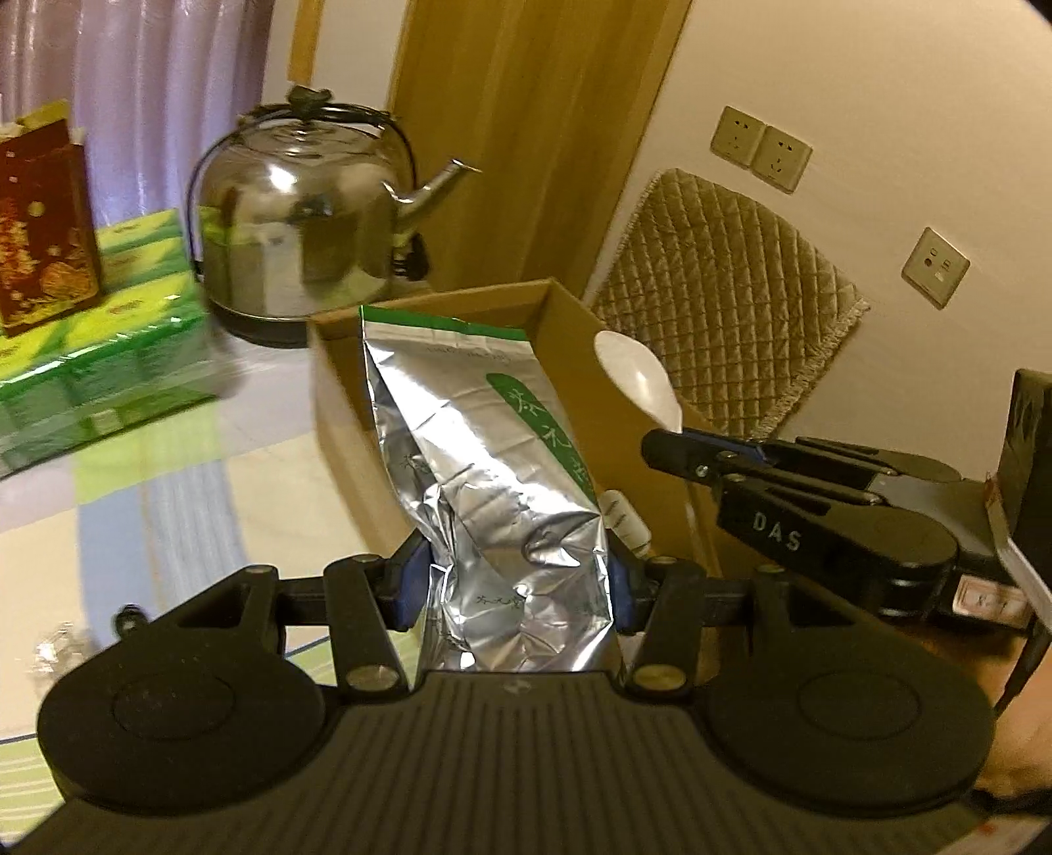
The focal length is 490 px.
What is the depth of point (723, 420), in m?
0.74
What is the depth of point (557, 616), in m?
0.12
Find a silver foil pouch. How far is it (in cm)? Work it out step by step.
Position in the image: (484, 464)
Edge pixels: (401, 503), (585, 469)
Size in the image = sqrt((585 - 401)**2 + (503 - 469)**2) = 187 px
Physical size ~ 5.2 cm
Distance = focal length * physical size / size in the image = 490 * 5.2 / 187 = 13.6 cm
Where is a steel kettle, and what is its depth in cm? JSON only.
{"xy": [301, 227], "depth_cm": 39.4}
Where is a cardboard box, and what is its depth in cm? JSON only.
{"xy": [608, 423], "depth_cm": 40.1}
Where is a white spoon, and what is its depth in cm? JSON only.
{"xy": [637, 372], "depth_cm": 22.6}
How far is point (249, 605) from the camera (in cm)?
7.6
